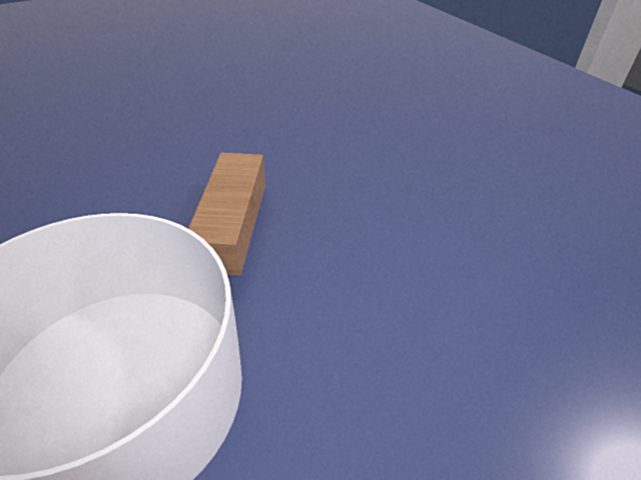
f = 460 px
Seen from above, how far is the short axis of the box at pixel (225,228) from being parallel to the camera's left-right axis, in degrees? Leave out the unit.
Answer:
4
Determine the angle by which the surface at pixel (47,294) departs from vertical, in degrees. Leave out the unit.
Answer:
2
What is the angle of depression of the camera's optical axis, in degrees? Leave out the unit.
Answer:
44
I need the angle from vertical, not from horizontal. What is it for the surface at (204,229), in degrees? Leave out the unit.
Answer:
90
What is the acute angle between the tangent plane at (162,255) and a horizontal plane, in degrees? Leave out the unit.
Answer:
88
